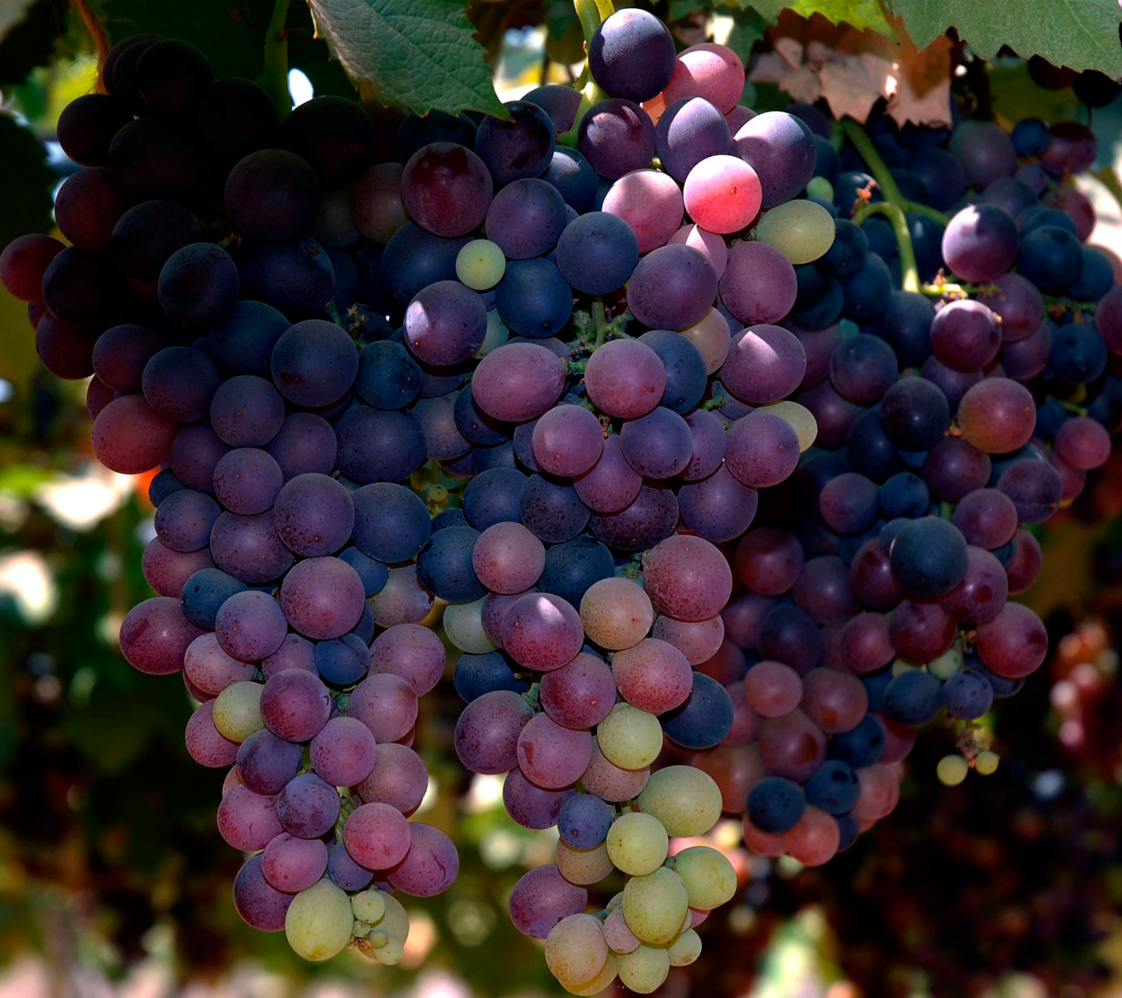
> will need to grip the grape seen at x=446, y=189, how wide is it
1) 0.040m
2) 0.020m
2
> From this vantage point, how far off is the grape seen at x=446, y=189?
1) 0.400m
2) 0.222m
1
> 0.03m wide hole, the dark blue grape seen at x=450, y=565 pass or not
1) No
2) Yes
2
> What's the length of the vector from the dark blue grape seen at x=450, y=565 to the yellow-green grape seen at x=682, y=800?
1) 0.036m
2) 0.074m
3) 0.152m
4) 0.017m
2
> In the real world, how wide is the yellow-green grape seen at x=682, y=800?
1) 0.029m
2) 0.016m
2
